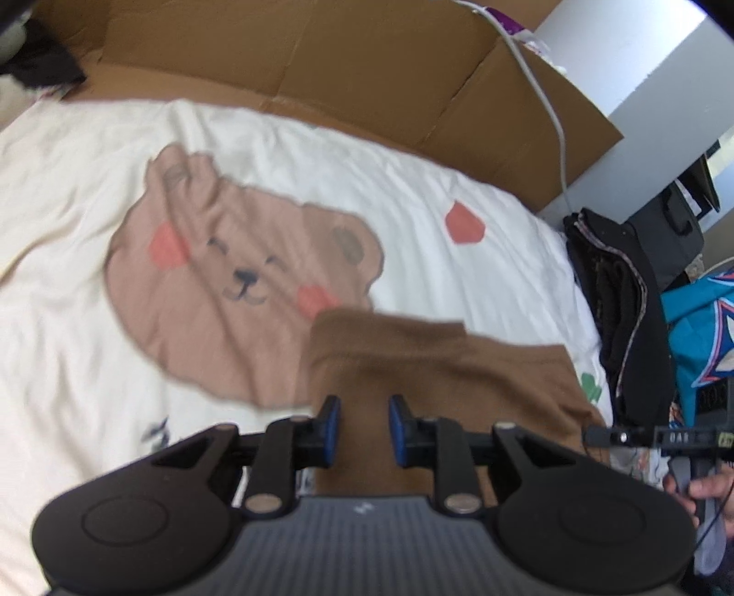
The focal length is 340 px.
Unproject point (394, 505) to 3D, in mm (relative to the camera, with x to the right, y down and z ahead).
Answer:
(6, 37, 61)

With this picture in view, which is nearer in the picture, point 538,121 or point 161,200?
point 161,200

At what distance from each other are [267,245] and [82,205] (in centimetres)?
14.1

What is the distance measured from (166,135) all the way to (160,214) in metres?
0.10

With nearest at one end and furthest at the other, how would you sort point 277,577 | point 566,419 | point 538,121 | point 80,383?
point 277,577, point 80,383, point 566,419, point 538,121

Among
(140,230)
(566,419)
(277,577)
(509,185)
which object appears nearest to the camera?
(277,577)

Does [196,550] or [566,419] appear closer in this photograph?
[196,550]

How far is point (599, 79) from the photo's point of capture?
1.022ft

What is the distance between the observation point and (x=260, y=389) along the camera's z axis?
0.581 ft

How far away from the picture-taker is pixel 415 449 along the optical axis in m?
0.09

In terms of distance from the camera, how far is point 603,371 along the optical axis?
12.97 inches

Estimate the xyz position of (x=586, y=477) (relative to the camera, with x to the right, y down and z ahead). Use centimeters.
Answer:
(5.1, 3.6, 6.0)

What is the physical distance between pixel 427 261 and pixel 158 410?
0.23 meters

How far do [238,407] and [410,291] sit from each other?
0.15 metres

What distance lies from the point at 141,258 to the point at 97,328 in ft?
0.17

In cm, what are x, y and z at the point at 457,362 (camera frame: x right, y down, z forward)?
(5.5, 2.4, 19.4)

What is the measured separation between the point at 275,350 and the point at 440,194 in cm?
26.0

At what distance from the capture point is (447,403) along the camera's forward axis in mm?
186

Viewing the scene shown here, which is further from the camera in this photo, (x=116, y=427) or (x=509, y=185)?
(x=509, y=185)

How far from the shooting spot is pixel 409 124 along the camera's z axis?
37.3 centimetres

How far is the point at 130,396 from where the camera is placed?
0.462ft

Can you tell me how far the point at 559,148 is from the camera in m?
0.35

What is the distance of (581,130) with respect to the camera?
32.3 centimetres
